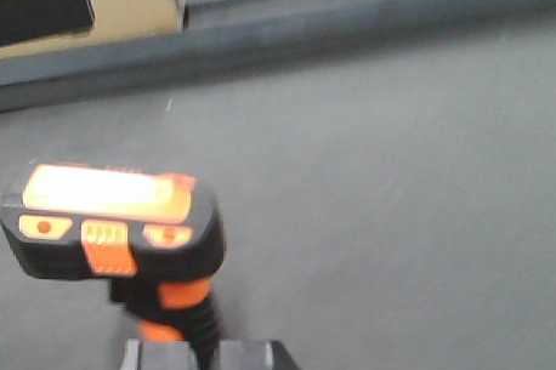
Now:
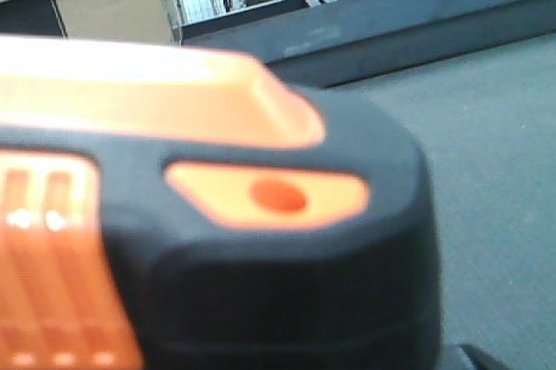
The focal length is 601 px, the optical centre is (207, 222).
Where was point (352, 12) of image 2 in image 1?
[317, 10]
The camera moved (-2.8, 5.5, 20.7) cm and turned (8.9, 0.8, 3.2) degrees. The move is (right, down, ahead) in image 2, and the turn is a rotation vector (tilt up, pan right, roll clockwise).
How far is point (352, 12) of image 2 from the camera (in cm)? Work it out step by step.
In image 1: (317, 10)
Lens distortion: small
With the camera's turn undone = (317, 10) rotated by (-8.9, -0.8, -3.2) degrees = (295, 105)
Disparity in y = 105 - 12 = 93 px
Pixels from centre = 105 - 222 = -117 px
Depth = (focal length * move down - pixels from centre * move ahead) / disparity = (601 * 5.5 - (-117) * 20.7) / 93 = (3305.5 - (-2421.9)) / 93 = 5727.4 / 93 = 61.6 cm
